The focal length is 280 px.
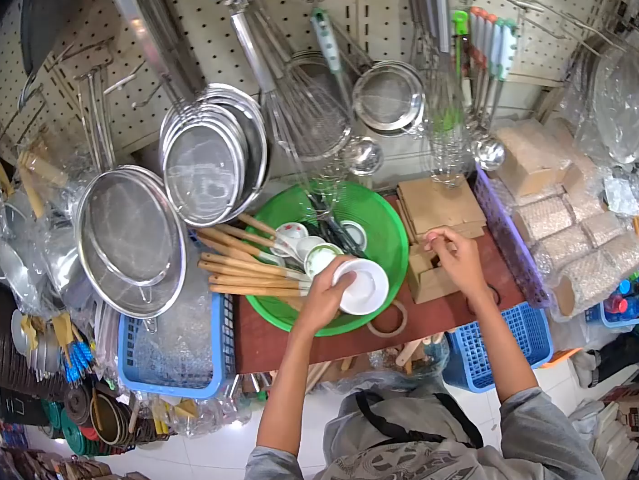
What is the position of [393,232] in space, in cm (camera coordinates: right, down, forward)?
(15.4, -1.6, 56.8)

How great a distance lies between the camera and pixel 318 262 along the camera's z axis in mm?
598

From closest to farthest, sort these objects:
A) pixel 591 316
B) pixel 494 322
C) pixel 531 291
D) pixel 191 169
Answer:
pixel 191 169
pixel 494 322
pixel 531 291
pixel 591 316

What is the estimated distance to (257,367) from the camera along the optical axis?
0.594 m

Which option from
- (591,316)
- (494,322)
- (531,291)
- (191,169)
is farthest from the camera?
(591,316)

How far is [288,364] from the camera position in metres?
0.385

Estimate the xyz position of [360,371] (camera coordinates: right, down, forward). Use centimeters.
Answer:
(13.8, 48.8, 94.4)

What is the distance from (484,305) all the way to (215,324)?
50.0 centimetres

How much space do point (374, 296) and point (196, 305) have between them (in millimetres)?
477

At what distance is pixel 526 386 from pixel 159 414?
45.90 inches

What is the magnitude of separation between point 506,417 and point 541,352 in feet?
2.681

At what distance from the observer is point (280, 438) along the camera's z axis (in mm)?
348

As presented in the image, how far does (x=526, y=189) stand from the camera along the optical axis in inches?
18.42

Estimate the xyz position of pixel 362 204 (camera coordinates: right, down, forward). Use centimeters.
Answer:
(9.6, -8.1, 62.2)

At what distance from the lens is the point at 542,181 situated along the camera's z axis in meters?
0.449

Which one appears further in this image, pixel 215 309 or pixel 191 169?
pixel 215 309

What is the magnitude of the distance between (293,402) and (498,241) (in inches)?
24.54

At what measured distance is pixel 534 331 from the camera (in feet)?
2.820

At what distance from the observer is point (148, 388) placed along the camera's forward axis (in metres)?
0.459

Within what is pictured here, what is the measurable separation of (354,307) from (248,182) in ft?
0.833

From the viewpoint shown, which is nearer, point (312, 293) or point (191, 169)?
point (191, 169)

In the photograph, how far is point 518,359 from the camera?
1.084 feet

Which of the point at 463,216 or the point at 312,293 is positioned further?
the point at 463,216
